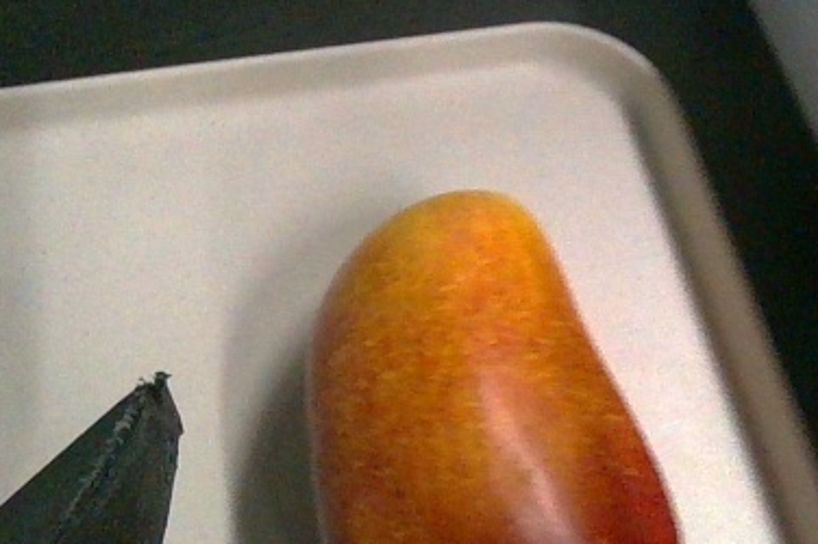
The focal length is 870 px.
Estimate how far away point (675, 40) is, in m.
0.252
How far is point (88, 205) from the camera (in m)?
0.219
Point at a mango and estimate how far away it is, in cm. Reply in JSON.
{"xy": [488, 484], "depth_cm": 13.1}
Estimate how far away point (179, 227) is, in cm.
21.7
